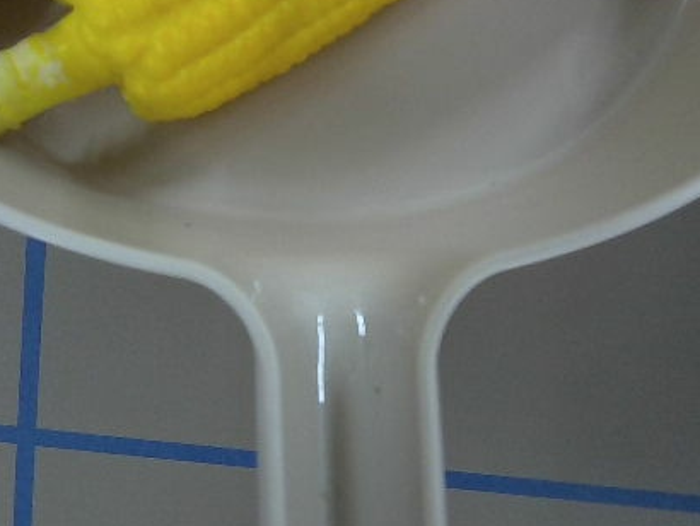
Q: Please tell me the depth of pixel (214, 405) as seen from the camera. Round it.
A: 42 cm
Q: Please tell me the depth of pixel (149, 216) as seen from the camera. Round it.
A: 16 cm
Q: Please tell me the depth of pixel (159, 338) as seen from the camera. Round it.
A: 41 cm
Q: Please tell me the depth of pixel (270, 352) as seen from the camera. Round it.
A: 13 cm
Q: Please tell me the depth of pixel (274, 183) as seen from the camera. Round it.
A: 18 cm
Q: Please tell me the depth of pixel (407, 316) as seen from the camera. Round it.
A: 14 cm
